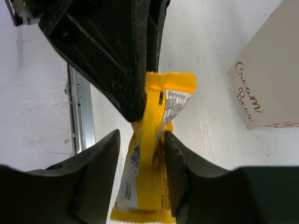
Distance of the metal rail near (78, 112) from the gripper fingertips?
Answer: ~23.7 cm
